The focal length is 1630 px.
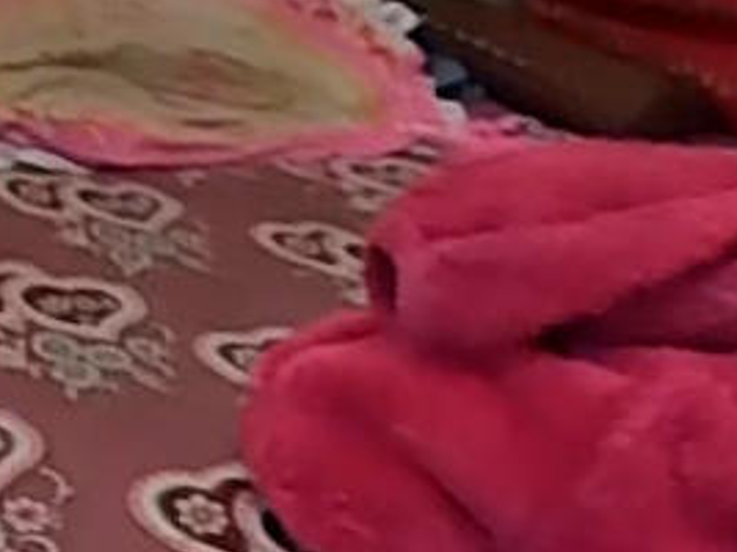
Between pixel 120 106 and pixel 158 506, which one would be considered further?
pixel 120 106

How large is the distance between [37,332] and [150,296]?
12.1 centimetres

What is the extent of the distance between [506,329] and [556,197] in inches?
3.11

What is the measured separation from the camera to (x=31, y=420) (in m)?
1.05

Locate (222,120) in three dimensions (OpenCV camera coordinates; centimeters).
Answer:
(-14.8, -15.8, 164.7)

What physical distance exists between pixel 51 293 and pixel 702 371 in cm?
58.1

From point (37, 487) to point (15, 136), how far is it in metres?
0.61

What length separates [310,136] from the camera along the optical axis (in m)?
1.70

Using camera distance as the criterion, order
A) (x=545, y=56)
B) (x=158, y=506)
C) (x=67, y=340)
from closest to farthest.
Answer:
1. (x=158, y=506)
2. (x=67, y=340)
3. (x=545, y=56)

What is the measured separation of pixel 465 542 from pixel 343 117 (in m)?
0.92

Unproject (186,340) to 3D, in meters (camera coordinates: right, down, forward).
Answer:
(-0.137, 0.049, 1.226)

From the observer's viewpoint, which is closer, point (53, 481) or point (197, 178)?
point (53, 481)

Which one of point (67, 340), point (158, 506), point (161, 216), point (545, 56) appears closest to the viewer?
point (158, 506)

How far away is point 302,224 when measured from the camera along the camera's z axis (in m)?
1.49

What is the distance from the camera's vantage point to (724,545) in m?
0.82

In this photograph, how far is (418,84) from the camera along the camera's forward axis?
72.53 inches

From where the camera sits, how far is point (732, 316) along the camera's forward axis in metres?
0.87

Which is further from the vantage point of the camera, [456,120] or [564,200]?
[456,120]

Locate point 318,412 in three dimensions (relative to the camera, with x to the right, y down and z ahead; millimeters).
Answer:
(-29, 79, 941)

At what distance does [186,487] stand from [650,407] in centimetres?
30.2

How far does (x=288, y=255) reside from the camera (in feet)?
4.72

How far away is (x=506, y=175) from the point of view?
0.92 meters

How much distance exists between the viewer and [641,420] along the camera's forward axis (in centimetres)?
83.9
